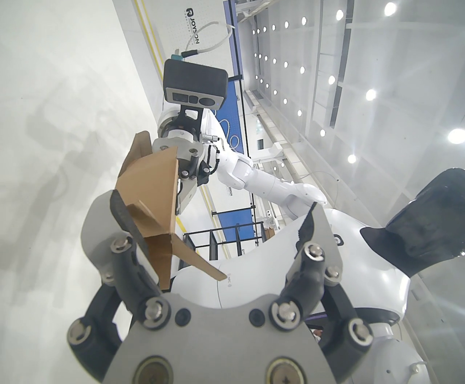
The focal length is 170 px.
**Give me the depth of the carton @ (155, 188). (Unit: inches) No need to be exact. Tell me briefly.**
In camera coordinates, the carton @ (155, 188) has a depth of 6 in.

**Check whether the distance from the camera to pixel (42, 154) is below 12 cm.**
No

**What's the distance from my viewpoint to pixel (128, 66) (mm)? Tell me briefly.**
The z-distance from the camera to pixel (128, 66) is 489 mm.

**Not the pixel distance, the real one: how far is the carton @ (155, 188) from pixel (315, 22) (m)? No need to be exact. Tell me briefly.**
From the carton @ (155, 188) to pixel (315, 22) it is 5.83 m.

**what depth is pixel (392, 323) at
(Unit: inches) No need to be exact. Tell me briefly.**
From the viewpoint of this photo, pixel (392, 323) is 13 in away.

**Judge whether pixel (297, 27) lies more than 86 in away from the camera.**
Yes

